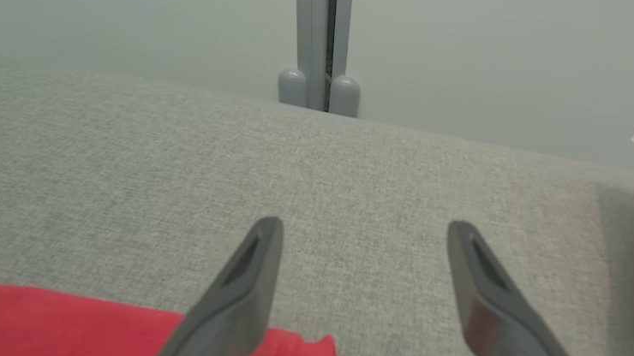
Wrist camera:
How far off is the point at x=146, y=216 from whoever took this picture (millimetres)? 190 mm
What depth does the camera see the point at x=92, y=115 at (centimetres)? 25.7 cm
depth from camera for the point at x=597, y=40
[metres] 0.440 m
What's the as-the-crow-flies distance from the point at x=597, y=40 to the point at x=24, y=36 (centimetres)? 76.8 cm
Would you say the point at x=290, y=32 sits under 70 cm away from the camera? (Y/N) Y
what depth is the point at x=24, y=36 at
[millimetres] 668 mm
